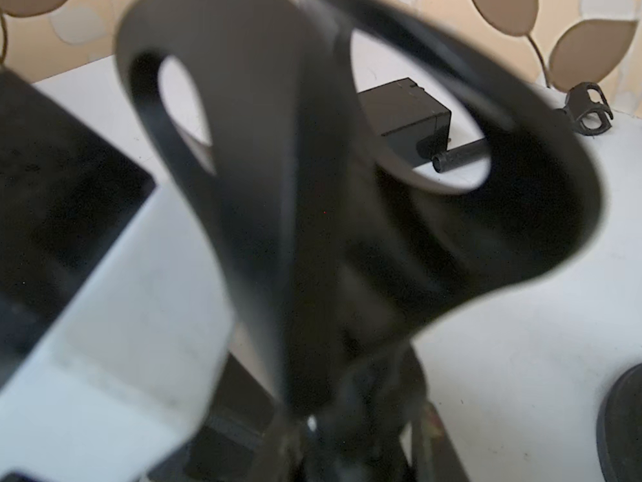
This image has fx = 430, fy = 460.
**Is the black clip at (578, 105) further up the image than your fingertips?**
yes

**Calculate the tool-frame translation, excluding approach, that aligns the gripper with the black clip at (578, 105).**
right by 22.6 cm / down by 3.8 cm

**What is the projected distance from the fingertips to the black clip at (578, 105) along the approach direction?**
35.5 cm

